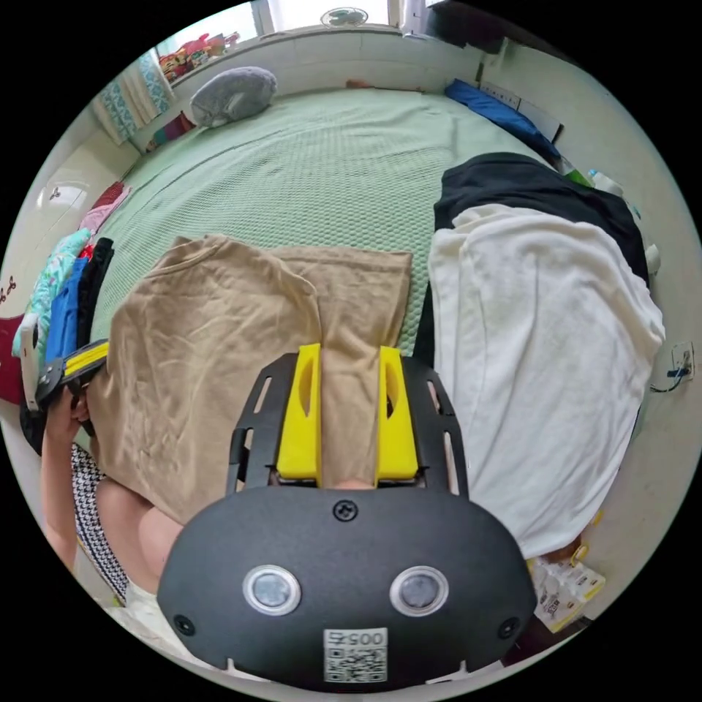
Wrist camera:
Prompt: Is the spot at (338, 172) nearer to the camera than the spot at (434, 276), or the other way round? Return JSON.
Response: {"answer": "spot at (434, 276)"}

Prompt: Which is at less depth: the spot at (254, 330) or the spot at (471, 359)? Return JSON.
Response: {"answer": "spot at (471, 359)"}

Prompt: Estimate the camera's range to the spot at (218, 340). Report lengths in meters. Return JSON.
Response: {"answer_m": 0.16}

Prompt: Can you tell if the spot at (470, 384) is more than 0.2 meters away from the camera? Return JSON.
Response: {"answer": false}

Prompt: Need depth of the spot at (282, 192) from the camera. Report lengths in meters. Return JSON.
Response: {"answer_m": 0.21}

